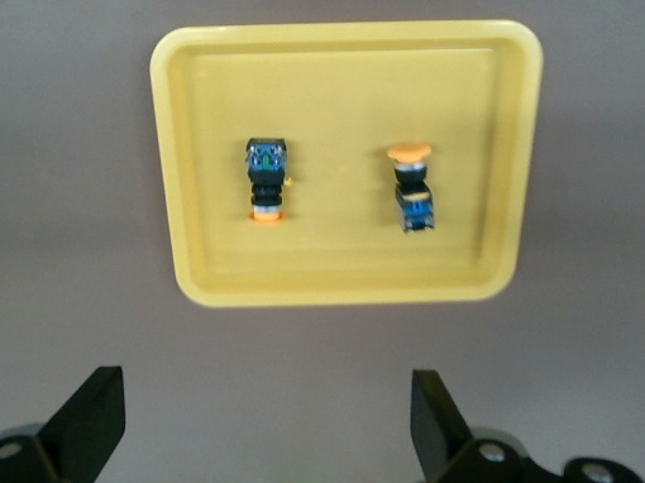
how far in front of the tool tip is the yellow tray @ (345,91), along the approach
301 millimetres.

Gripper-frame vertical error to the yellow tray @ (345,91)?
Up: 129 millimetres.

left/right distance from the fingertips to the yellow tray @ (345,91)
Right: 51 millimetres.

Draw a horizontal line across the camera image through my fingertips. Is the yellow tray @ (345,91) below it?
No.

